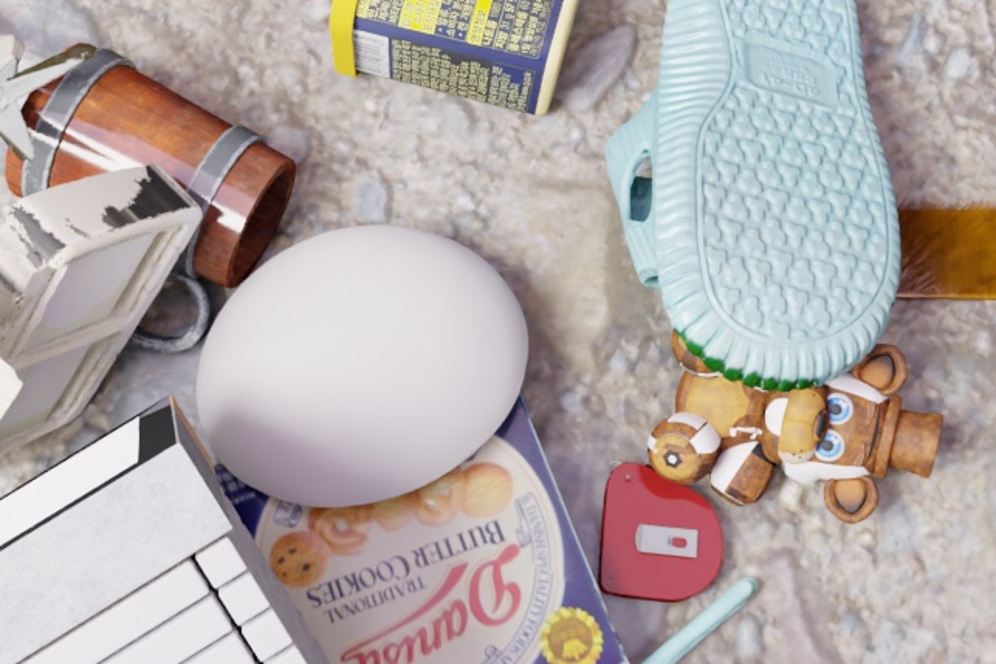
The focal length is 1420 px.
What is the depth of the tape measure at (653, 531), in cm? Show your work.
Endpoints: (650, 466), (650, 601)
Actual span: about 5.9 cm
Apparent span = 601 - 466 = 135 px
Distance = focal length * actual span / apparent span = 1420 * 5.9 / 135 = 62.1 cm
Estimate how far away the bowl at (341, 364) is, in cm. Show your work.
Endpoints: (196, 366), (527, 364)
Actual span: about 14.2 cm
Apparent span = sqrt((527 - 196)^2 + (366 - 364)^2) = 331 px
Distance = focal length * actual span / apparent span = 1420 * 14.2 / 331 = 60.9 cm
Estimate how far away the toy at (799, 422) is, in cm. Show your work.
Endpoints: (675, 400), (939, 445)
Actual span: about 11.5 cm
Apparent span = sqrt((939 - 675)^2 + (445 - 400)^2) = 268 px
Distance = focal length * actual span / apparent span = 1420 * 11.5 / 268 = 60.9 cm
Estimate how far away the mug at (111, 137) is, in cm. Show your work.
Endpoints: (25, 103), (251, 271)
Actual span: about 13.0 cm
Apparent span = sqrt((251 - 25)^2 + (271 - 103)^2) = 282 px
Distance = focal length * actual span / apparent span = 1420 * 13.0 / 282 = 65.5 cm
